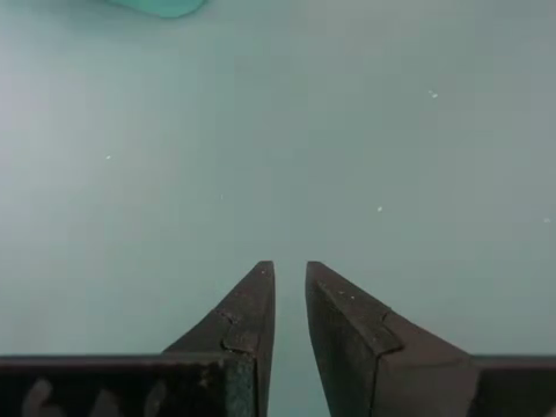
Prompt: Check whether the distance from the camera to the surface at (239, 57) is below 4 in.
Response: No.

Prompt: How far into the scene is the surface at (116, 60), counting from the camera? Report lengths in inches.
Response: The distance from the camera to the surface at (116, 60) is 7.7 in.

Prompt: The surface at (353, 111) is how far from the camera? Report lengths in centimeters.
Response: From the lens, the surface at (353, 111) is about 17.5 cm away.

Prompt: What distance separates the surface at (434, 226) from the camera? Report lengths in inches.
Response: From where the picture was taken, the surface at (434, 226) is about 5.8 in away.

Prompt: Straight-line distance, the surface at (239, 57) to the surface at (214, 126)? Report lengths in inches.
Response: Between the surface at (239, 57) and the surface at (214, 126), the distance is 1.8 in.

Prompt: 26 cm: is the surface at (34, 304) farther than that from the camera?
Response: No.

